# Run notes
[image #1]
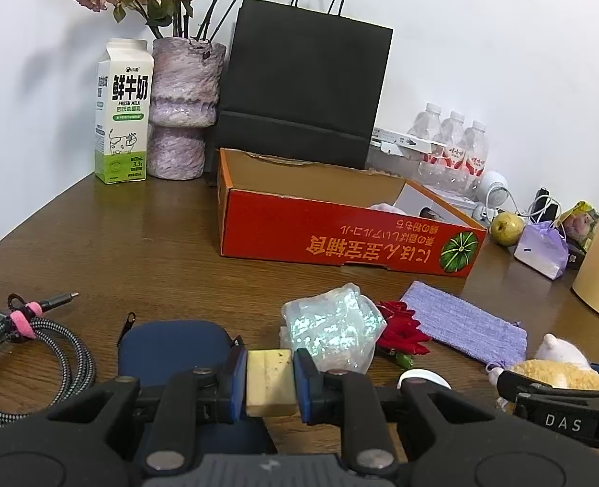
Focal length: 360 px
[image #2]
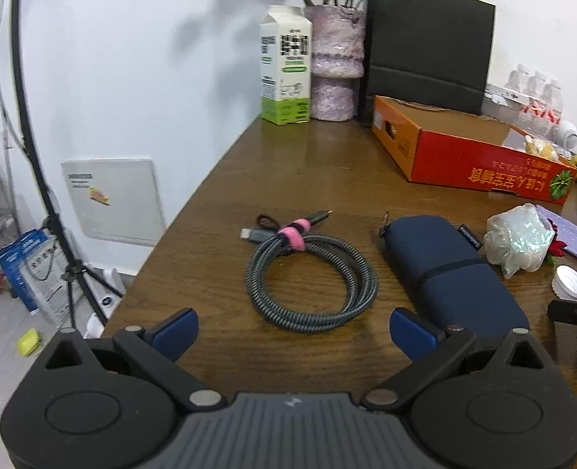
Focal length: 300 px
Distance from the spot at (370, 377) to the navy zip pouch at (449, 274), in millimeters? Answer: It's about 90 mm.
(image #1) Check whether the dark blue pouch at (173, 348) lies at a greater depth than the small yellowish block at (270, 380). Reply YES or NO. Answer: YES
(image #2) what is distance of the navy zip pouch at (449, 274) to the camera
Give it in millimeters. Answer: I'd say 185 mm.
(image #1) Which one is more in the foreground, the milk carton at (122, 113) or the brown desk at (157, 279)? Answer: the brown desk
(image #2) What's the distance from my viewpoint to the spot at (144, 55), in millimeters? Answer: 633 mm or so.
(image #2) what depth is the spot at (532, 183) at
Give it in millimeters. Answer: Around 339 mm.
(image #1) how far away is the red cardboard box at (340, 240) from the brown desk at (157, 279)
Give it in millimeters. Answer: Approximately 188 mm.
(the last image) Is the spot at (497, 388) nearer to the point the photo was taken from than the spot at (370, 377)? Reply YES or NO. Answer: YES
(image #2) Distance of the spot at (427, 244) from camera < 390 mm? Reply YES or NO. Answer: YES
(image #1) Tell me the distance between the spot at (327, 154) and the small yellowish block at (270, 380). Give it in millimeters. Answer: Looks like 515 mm.
